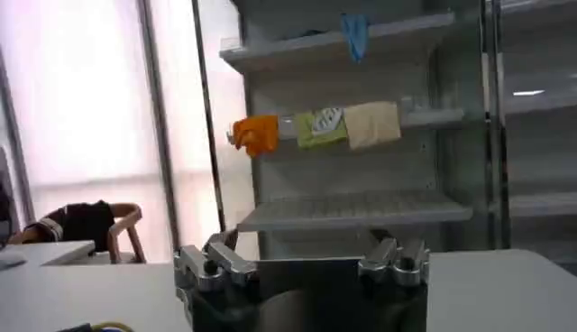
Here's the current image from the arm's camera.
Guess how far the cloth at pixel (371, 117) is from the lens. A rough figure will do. 1.12 meters
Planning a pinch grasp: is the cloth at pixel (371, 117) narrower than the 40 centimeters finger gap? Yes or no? Yes
